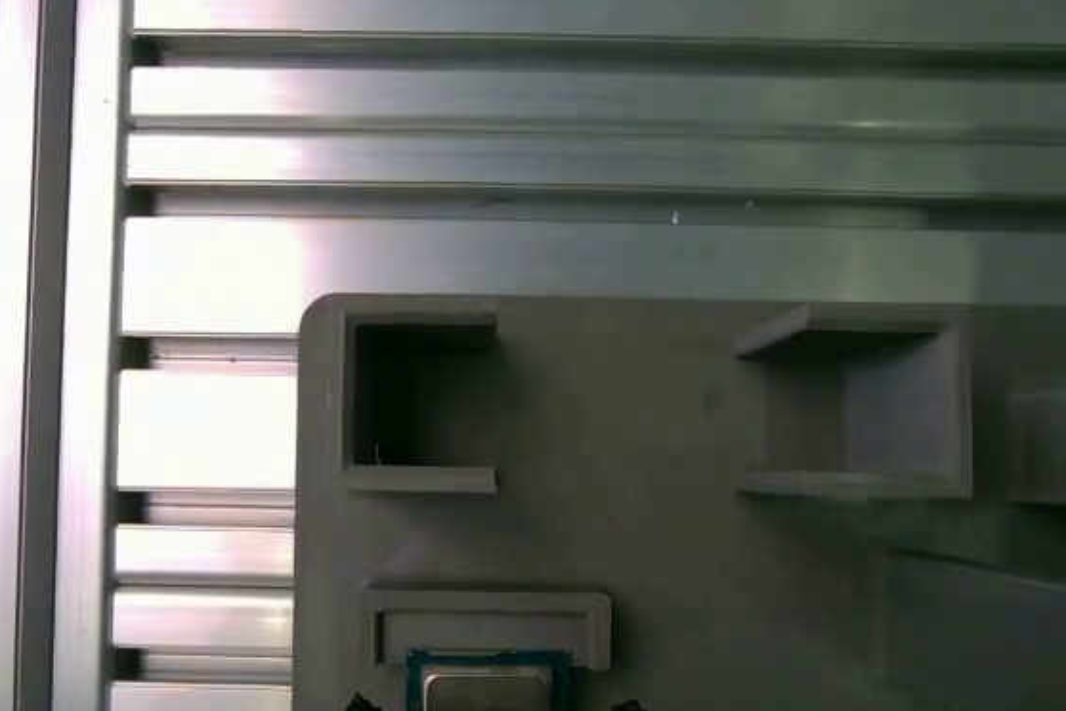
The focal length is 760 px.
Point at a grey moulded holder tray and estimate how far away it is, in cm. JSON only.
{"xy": [864, 406], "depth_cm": 17.7}
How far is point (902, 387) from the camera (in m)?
0.161
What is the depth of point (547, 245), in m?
0.194
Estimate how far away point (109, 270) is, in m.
0.196
